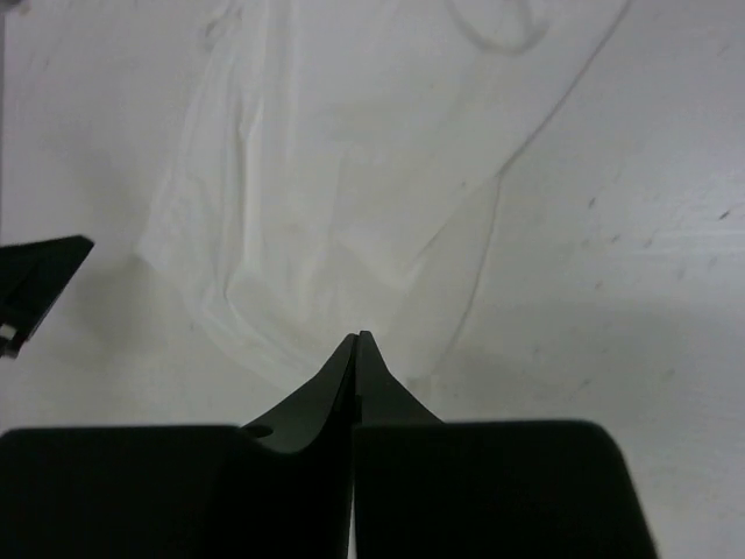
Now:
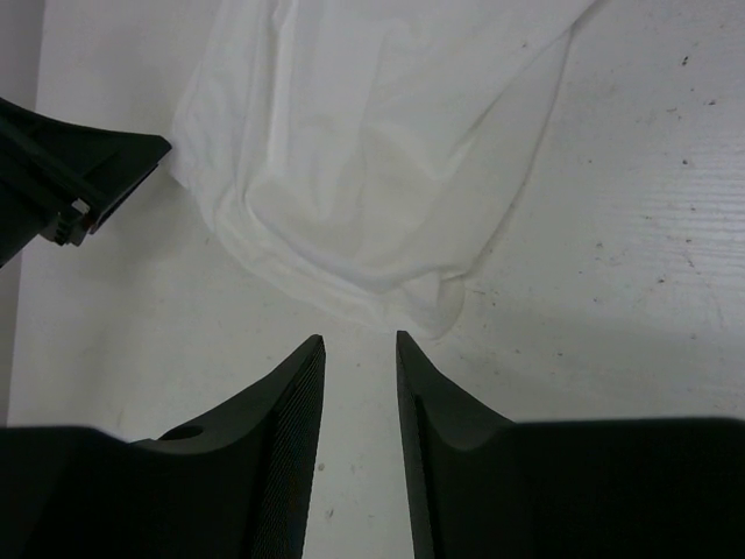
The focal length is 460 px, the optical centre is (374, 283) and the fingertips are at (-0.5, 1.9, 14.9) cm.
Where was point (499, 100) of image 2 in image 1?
[446, 227]
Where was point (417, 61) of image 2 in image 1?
[374, 183]
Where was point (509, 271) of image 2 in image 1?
[467, 370]
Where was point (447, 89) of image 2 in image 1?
[402, 211]
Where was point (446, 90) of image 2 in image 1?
[401, 212]
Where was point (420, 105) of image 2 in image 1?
[380, 223]
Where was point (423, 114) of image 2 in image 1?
[383, 231]
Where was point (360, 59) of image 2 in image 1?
[323, 176]
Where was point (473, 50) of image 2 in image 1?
[421, 182]
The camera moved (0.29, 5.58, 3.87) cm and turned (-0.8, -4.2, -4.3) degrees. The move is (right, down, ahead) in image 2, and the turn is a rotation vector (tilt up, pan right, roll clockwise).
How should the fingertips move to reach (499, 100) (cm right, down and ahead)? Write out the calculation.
Match in image 1: (446, 227)
Lens distortion: small
Corrected for the turn = (446, 227) rotated by (0.8, 4.2, 4.3) degrees = (485, 227)
Parallax in y = 227 − 100 = 127 px
Pixels from centre = 227 − 283 = -56 px
Depth = (focal length × move down − pixels from centre × move ahead) / parallax = (460 × 5.58 − (-56) × 3.87) / 127 = (2566.8 − (-216.72)) / 127 = 2783.52 / 127 = 21.9 cm
Right of the camera = (x − centre x) × depth / focal length = (499 − 374) × 21.9 / 460 = 6.0 cm
Down from the camera = (y − centre y) × depth / focal length = (100 − 283) × 21.9 / 460 = -8.7 cm
Offset = (right, down, depth) − fingertips = (6.0, -8.7, 21.9) − (-0.5, 1.9, 14.9) = (6.5, -10.6, 7.0) cm
If I closed now, would that point be between the fingertips? no
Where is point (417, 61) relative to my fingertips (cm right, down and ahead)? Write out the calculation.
Match in image 1: (374, 183)
Lens distortion: small
Corrected for the turn = (374, 183) rotated by (0.8, 4.2, 4.3) degrees = (416, 177)
Parallax in y = 177 − 61 = 116 px
Pixels from centre = 177 − 283 = -106 px
Depth = (focal length × move down − pixels from centre × move ahead) / parallax = (460 × 5.58 − (-106) × 3.87) / 116 = (2566.8 − (-410.22)) / 116 = 2977.02 / 116 = 25.7 cm
Right of the camera ≈ 2.4 cm
Down from the camera ≈ -12.6 cm
Offset = (right, down, depth) − fingertips = (2.4, -12.6, 25.7) − (-0.5, 1.9, 14.9) = (2.9, -14.5, 10.8) cm
If I closed now, would that point be between the fingertips? no
